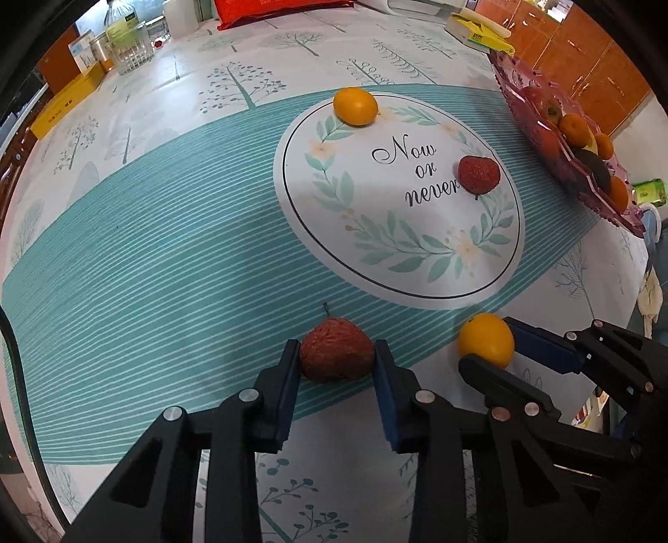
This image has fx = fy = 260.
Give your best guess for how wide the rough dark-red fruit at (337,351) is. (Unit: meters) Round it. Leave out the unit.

0.03

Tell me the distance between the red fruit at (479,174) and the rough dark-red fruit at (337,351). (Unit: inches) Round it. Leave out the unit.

6

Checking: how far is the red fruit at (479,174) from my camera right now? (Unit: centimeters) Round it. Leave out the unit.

15

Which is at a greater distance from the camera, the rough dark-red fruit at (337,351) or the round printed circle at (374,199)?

round printed circle

